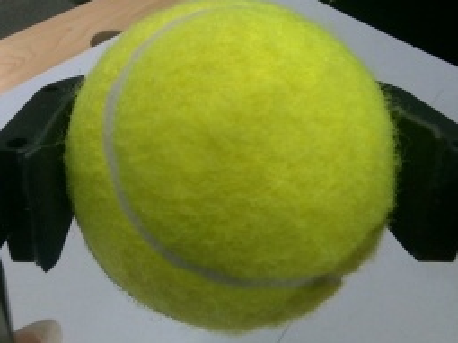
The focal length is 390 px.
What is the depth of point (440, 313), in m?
0.259
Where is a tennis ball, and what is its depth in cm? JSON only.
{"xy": [229, 160], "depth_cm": 4.9}
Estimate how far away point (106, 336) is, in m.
0.228
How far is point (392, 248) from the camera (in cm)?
28.8
